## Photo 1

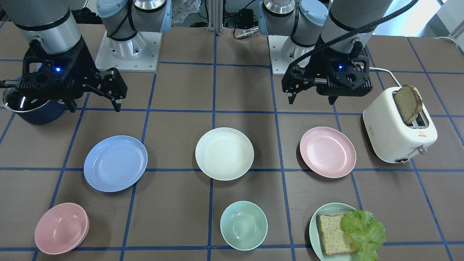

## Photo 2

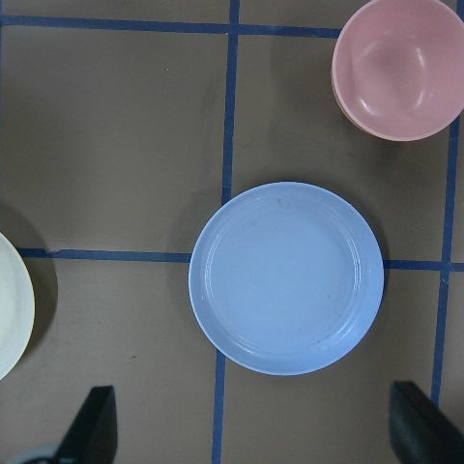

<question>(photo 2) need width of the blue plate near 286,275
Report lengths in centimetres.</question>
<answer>20.3 centimetres</answer>
